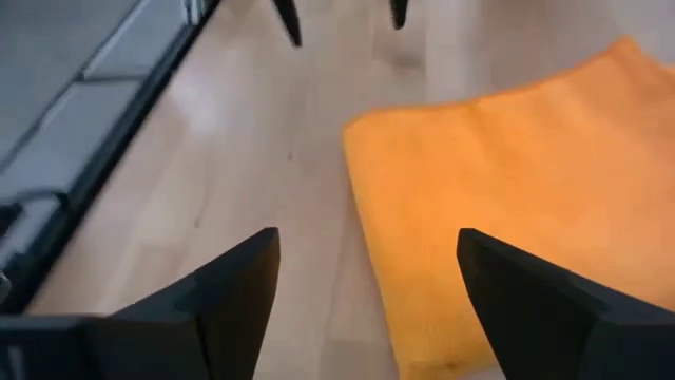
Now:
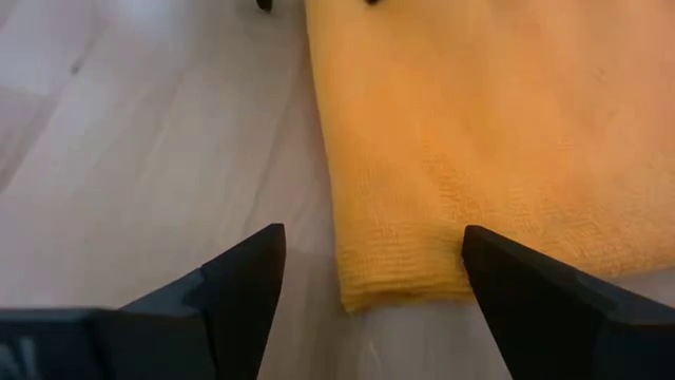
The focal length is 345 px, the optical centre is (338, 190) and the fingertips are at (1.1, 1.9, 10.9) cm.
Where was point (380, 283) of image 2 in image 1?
[426, 362]
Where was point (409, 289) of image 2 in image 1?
[448, 363]
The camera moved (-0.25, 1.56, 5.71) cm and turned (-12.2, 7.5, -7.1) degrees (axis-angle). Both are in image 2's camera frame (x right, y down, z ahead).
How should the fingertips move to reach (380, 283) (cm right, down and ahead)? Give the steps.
Match in image 1: (426, 362)
Lens distortion: small
With the camera's turn undone = (426, 362) rotated by (12.2, -7.5, 7.1) degrees = (359, 281)
Parallax in x = 359 - 380 = -21 px
Pixels from centre = 359 - 338 = 21 px
Depth = (focal length * move right - pixels from centre * move ahead) / parallax = (345 * (-0.25) - 21 * 5.71) / (-21) = (-86.25 - 119.91) / (-21) = -206.16 / (-21) = 9.8 cm
Right of the camera = (x - centre x) * depth / focal length = (380 - 338) * 9.8 / 345 = 1.2 cm
Down from the camera = (y - centre y) * depth / focal length = (283 - 190) * 9.8 / 345 = 2.6 cm
Offset = (right, down, depth) - fingertips = (1.2, 2.6, 9.8) - (1.1, 1.9, 10.9) = (0.1, 0.7, -1.1) cm
Between the fingers? yes
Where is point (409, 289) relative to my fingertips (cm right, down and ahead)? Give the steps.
Match in image 1: (448, 363)
Lens distortion: small
With the camera's turn undone = (448, 363) rotated by (12.2, -7.5, 7.1) degrees = (378, 284)
Parallax in x = 378 - 409 = -31 px
Pixels from centre = 378 - 338 = 40 px
Depth = (focal length * move right - pixels from centre * move ahead) / parallax = (345 * (-0.25) - 40 * 5.71) / (-31) = (-86.25 - 228.4) / (-31) = -314.65 / (-31) = 10.1 cm
Right of the camera = (x - centre x) * depth / focal length = (409 - 338) * 10.1 / 345 = 2.1 cm
Down from the camera = (y - centre y) * depth / focal length = (289 - 190) * 10.1 / 345 = 2.9 cm
Offset = (right, down, depth) - fingertips = (2.1, 2.9, 10.1) - (1.1, 1.9, 10.9) = (1.0, 1.0, -0.8) cm
Between the fingers? yes
